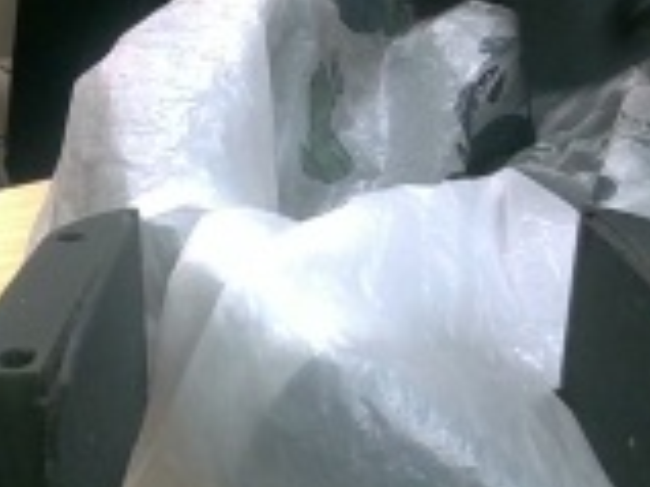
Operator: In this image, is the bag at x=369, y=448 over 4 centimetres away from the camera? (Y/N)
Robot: Y
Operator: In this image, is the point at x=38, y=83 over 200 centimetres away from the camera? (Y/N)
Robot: N
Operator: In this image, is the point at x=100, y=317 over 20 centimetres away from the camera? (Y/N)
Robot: N
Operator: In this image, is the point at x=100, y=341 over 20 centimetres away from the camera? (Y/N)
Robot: N
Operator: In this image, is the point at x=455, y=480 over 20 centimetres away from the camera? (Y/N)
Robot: N
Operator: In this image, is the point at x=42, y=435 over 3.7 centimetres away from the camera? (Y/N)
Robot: Y
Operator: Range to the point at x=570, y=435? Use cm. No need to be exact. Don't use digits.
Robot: ten centimetres
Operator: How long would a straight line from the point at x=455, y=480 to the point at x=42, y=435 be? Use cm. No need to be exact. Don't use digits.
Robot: four centimetres
